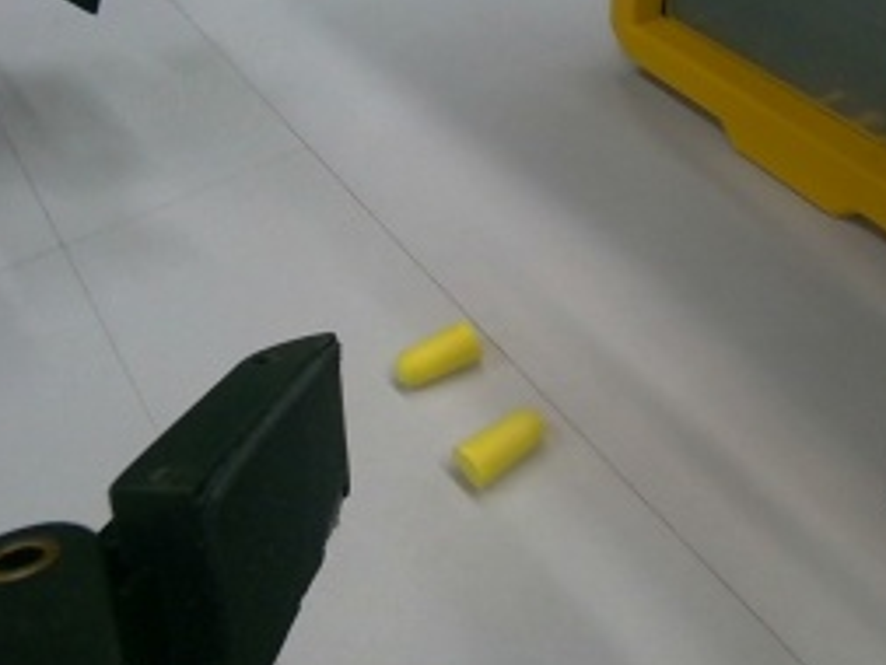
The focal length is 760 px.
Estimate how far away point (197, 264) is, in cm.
25.2
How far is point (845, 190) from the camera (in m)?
0.248
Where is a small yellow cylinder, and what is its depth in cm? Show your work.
Pixel: (509, 439)
Endpoints: (462, 474), (537, 417)
Span in the image = √((537 - 462)² + (474 - 417)²) = 94 px
True span ≈ 2.4 cm
Depth = focal length × true span / span in the image = 760 × 2.4 / 94 = 19.4 cm
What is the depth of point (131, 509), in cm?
6.5
